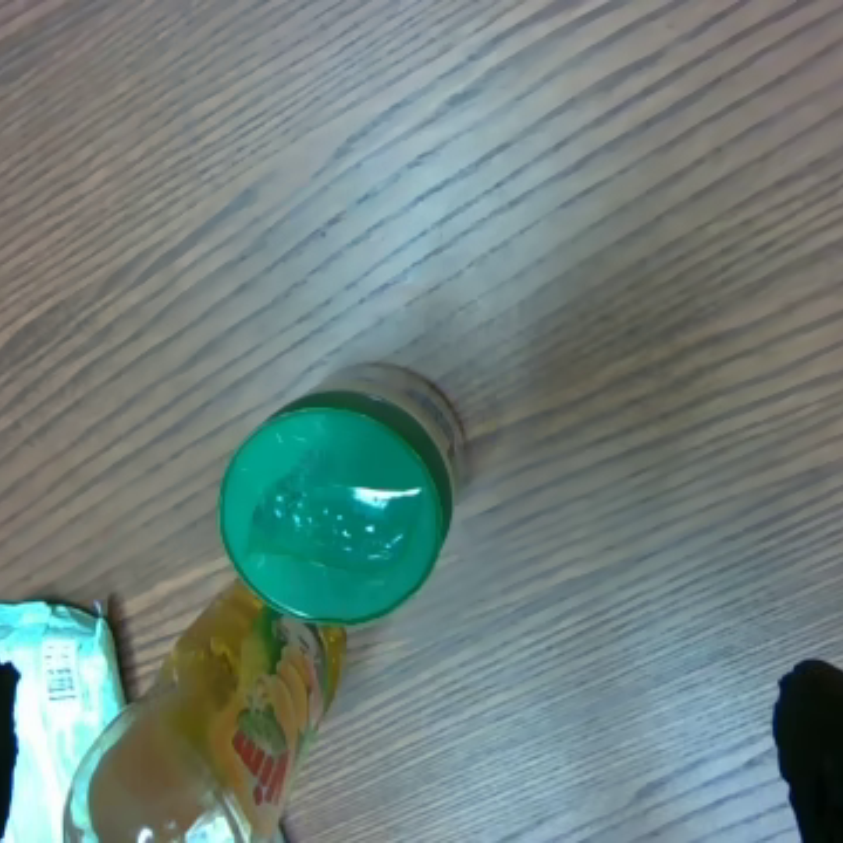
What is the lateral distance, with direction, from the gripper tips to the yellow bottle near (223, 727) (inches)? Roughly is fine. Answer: left 2 inches
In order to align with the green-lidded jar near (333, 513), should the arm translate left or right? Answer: left
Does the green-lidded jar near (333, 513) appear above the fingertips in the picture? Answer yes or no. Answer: yes
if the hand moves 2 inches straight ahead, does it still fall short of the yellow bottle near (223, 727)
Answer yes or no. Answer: yes
